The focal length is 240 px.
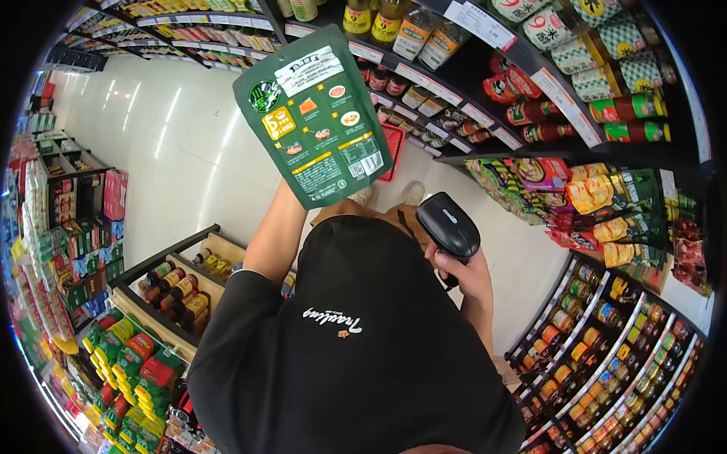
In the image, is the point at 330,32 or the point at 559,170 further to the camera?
the point at 559,170

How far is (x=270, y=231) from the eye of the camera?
0.376 metres

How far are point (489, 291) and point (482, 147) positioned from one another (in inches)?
25.59

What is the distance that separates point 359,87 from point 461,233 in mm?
254

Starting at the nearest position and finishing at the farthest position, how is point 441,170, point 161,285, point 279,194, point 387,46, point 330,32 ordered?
1. point 330,32
2. point 279,194
3. point 387,46
4. point 161,285
5. point 441,170

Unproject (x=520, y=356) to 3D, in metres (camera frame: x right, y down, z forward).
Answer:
(1.342, 1.097, 1.446)

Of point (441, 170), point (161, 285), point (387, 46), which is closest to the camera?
point (387, 46)

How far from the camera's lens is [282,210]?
1.248 ft

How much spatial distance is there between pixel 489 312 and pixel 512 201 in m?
0.732

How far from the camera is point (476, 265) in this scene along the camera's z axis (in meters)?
0.322

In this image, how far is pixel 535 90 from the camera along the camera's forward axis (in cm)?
36.5

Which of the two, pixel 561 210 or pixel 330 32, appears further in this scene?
pixel 561 210

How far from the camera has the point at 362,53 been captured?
487 millimetres

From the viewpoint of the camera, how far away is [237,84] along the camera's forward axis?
0.898ft

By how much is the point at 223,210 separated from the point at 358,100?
63.62 inches

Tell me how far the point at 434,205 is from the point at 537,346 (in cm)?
197.9

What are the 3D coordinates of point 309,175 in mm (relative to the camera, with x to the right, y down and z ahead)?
(-82, -78, 346)

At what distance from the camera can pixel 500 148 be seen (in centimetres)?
66.8

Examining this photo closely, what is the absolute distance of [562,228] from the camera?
643 mm

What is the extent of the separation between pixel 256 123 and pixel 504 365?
128.5 centimetres

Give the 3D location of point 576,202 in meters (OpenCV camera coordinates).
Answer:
(0.499, -0.058, 0.379)

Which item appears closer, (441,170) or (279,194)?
(279,194)

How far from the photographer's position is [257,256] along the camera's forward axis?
37.1 centimetres
